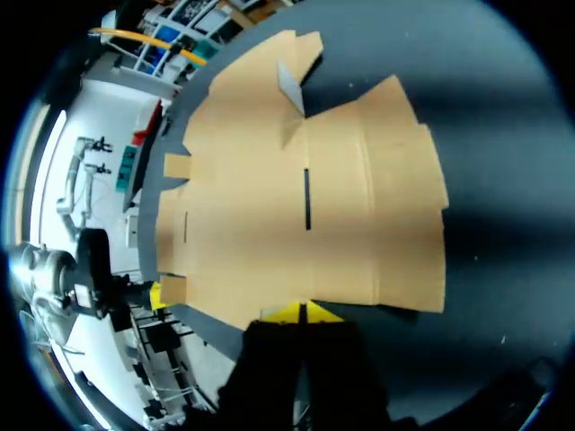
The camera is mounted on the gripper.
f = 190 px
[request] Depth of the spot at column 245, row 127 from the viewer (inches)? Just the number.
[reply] 6.8
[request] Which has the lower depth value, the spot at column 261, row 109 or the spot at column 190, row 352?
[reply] spot at column 261, row 109
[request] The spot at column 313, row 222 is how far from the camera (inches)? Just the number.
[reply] 4.8
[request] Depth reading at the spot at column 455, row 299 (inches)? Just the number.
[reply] 2.9
